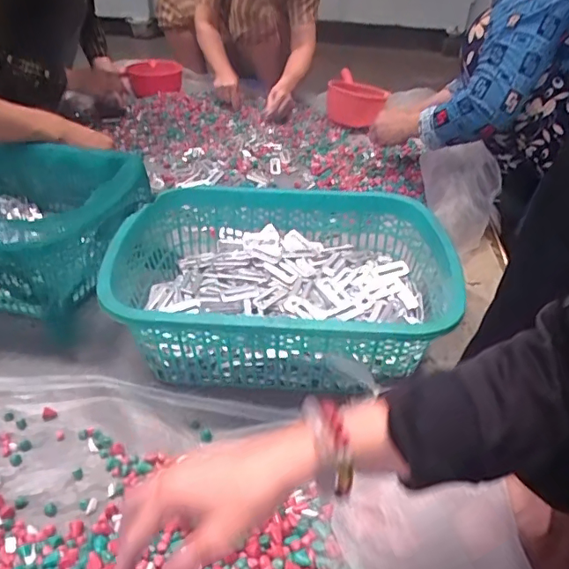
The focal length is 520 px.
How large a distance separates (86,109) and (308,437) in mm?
1569

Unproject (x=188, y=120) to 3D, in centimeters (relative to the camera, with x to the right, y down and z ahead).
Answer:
(-29.3, -50.4, 159.0)

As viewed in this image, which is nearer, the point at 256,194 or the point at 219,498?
the point at 219,498

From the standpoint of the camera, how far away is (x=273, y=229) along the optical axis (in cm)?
89.0

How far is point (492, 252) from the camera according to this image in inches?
40.35

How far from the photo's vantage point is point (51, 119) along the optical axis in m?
0.952

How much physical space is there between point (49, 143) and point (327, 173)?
66.5cm

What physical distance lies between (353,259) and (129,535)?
592 millimetres

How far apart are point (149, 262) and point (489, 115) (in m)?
0.660

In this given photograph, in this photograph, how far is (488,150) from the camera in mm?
1124

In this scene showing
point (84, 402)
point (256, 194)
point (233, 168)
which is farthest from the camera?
point (233, 168)

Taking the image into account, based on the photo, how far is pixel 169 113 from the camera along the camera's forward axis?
162.5 cm

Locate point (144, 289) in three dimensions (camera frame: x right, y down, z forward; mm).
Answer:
(-215, 7, 791)

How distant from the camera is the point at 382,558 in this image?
492 mm

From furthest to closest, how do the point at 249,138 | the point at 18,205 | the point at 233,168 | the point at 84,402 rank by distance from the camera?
the point at 249,138, the point at 233,168, the point at 18,205, the point at 84,402

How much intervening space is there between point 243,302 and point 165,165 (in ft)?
2.339

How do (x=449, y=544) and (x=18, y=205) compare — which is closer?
(x=449, y=544)

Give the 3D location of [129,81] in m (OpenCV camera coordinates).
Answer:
(-0.486, -0.639, 1.630)

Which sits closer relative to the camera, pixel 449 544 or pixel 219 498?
pixel 219 498

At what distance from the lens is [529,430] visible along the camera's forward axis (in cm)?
32.8

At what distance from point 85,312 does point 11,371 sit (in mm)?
171

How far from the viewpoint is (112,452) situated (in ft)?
2.015

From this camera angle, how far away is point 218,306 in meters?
0.760
